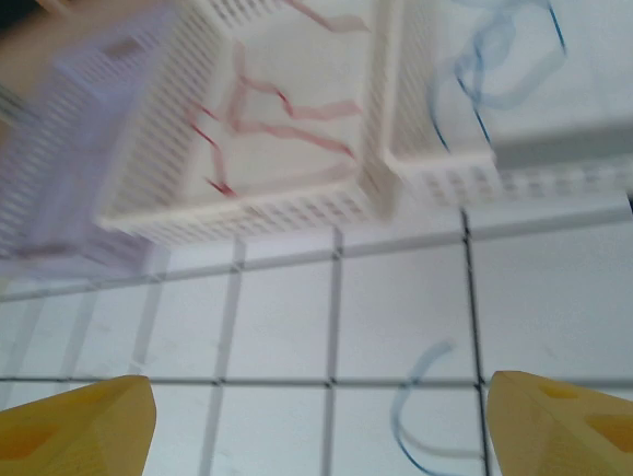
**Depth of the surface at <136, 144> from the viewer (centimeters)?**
42.4 cm

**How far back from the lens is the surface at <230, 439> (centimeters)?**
32.2 cm

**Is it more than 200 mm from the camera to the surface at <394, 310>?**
yes

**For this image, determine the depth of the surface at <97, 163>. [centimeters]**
59.2 cm

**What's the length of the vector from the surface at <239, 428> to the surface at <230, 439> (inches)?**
0.4 in

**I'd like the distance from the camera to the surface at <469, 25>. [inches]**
15.1 in

